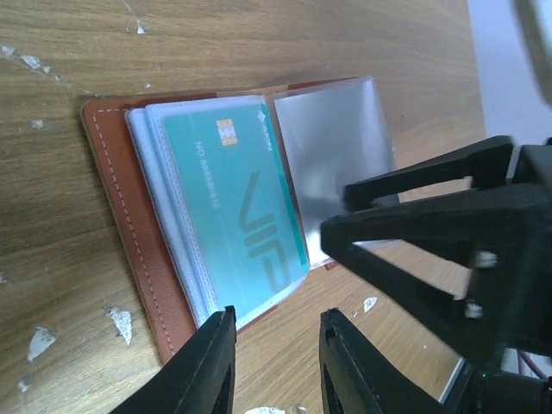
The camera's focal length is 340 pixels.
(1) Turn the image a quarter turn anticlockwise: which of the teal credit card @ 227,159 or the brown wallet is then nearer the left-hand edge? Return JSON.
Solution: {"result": "the teal credit card"}
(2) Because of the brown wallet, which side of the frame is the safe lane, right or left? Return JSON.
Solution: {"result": "right"}
